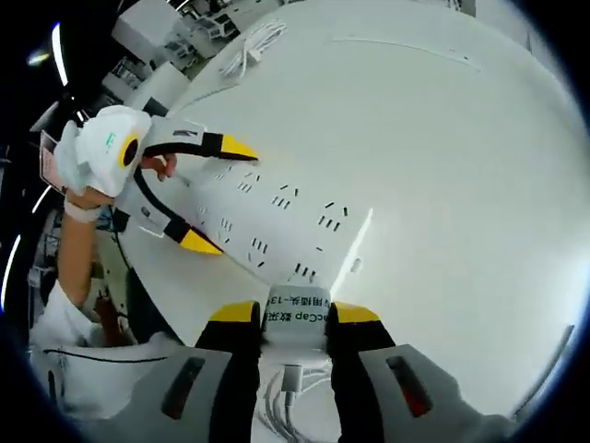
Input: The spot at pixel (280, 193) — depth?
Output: 0.167 m.
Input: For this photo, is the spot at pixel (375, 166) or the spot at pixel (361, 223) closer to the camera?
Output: The spot at pixel (361, 223).
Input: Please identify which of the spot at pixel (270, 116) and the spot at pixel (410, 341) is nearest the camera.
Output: The spot at pixel (410, 341).
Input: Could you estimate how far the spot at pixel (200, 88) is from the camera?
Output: 0.372 m.
